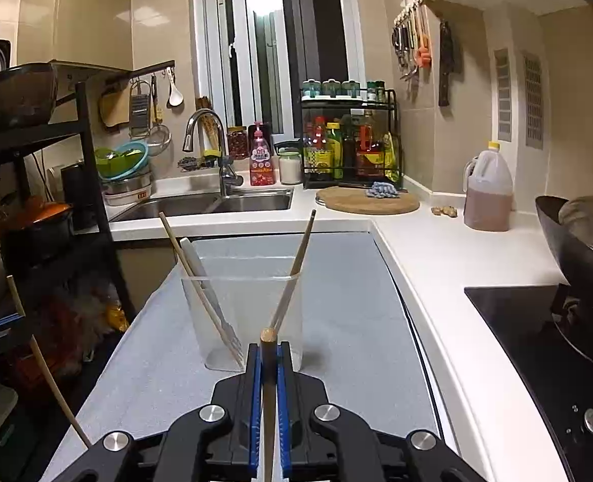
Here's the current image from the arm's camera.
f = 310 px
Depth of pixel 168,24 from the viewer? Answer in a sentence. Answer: Pixel 168,24 is at a depth of 1.119 metres.
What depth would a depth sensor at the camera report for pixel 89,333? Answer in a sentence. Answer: Relative to the camera, pixel 89,333 sits at a depth of 0.837 metres.
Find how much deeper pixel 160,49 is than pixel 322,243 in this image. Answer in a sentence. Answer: Compared with pixel 322,243, pixel 160,49 is farther from the lens by 0.369 metres.
